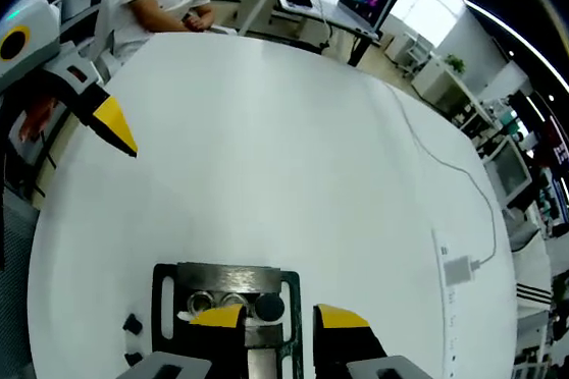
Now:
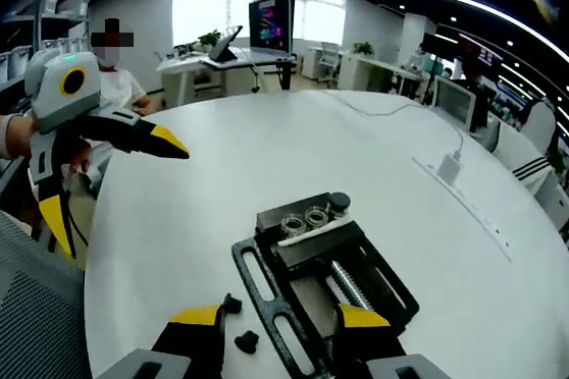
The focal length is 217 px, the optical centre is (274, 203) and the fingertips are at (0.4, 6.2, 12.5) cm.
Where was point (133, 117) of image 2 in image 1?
[86, 79]
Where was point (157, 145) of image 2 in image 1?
[101, 128]
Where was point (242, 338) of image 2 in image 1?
[129, 355]
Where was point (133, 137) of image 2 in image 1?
[80, 106]
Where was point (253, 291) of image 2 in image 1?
[155, 322]
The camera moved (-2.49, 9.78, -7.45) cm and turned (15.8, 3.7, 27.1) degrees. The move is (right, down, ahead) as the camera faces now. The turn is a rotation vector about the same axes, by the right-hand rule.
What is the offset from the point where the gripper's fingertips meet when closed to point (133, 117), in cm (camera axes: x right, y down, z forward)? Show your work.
In image 1: (86, 79)
Lens distortion: too large to triangulate
Depth ~ 17.8 cm
Right of the camera ~ -14.8 cm
Down from the camera ~ -9.0 cm
From the fingertips = (right, down, depth) - fingertips = (-14.8, -9.0, 17.8) - (0.4, 6.2, 12.5) = (-15.2, -15.2, 5.3) cm
If I closed now, would that point be between the fingertips? no
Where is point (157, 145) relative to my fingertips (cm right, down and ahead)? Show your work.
In image 1: (101, 128)
Lens distortion: too large to triangulate
Depth ~ 18.9 cm
Right of the camera ~ -11.7 cm
Down from the camera ~ -5.8 cm
From the fingertips = (right, down, depth) - fingertips = (-11.7, -5.8, 18.9) - (0.4, 6.2, 12.5) = (-12.1, -12.0, 6.4) cm
If I closed now, would that point be between the fingertips? no
